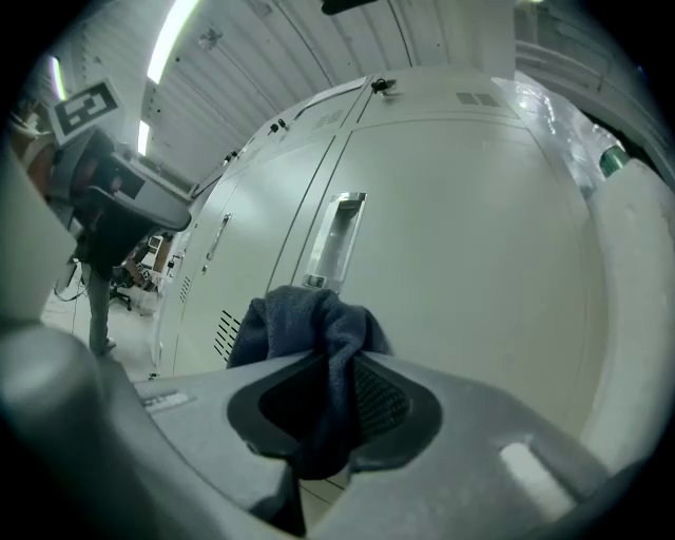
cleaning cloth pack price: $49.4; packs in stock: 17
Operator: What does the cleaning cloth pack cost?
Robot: $49.4
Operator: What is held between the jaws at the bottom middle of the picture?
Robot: It is a dark blue cloth.
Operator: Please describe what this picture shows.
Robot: A wide-angle view shows a grey gripper pinching a dark blue cloth in front of a large pale cabinet in a room with bright ceiling lights.
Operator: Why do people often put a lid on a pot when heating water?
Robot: A lid keeps the heat in, so the water boils sooner.
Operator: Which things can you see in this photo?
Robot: There is a gripper, a dark cloth, a pale cabinet with metal handles, ceiling lights and a black-and-white marker.
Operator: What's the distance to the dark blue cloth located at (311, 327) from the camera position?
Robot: approximately 109 mm
